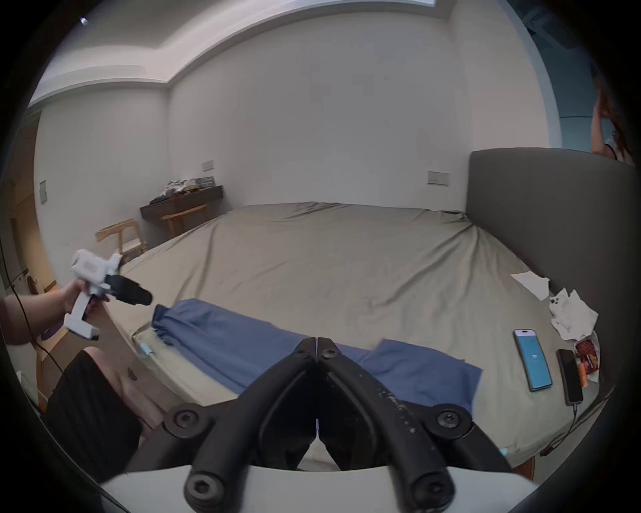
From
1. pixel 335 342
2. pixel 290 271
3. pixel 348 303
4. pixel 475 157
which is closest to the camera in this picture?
pixel 335 342

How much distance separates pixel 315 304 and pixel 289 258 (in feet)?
0.868

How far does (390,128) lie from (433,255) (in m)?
1.061

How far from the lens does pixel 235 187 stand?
1.693 m

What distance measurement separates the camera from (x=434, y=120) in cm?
97.9

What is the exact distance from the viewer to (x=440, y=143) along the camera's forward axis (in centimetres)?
104.4

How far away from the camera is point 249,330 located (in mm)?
334

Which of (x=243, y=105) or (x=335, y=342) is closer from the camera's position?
(x=335, y=342)

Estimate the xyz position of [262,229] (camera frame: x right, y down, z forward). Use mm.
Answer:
(-317, -149, 997)

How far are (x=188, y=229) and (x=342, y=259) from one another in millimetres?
1703

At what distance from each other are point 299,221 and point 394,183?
0.792m

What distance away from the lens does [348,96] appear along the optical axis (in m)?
1.080

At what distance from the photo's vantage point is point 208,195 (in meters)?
1.589

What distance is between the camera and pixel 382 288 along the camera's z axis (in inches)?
18.75

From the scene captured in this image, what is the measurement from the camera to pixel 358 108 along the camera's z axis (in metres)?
1.107

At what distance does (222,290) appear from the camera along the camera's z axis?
0.499 meters

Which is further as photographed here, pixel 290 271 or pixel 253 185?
pixel 253 185

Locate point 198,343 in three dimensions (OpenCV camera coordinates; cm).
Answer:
(-24.5, 17.4, 30.3)

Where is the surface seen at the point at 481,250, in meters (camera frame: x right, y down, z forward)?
(0.704, -0.027, 0.632)

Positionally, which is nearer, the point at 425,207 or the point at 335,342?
the point at 335,342

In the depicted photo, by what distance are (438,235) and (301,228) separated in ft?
2.255

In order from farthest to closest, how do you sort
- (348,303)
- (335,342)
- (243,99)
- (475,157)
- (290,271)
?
(243,99) → (475,157) → (290,271) → (348,303) → (335,342)

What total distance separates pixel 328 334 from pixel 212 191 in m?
1.862
